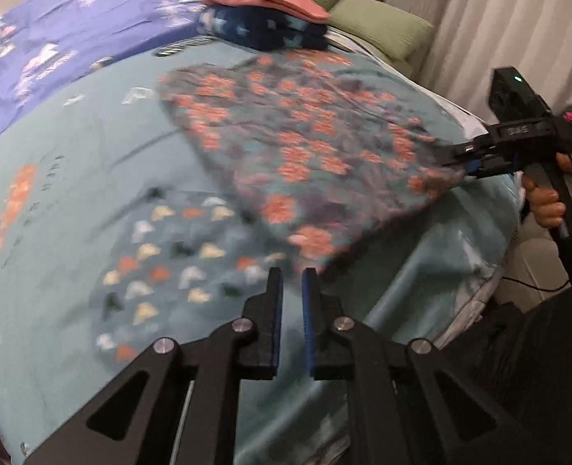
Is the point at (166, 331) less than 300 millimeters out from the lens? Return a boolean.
True
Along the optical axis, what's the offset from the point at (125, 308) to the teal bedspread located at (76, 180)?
Roughly 46 millimeters.
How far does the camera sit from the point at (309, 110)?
Roughly 242 millimeters.
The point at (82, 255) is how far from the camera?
Roughly 154 millimeters.
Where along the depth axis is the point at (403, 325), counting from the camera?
Roughly 159 millimeters.
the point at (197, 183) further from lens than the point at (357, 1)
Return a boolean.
False
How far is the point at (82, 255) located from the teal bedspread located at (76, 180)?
Roughly 93 millimeters.
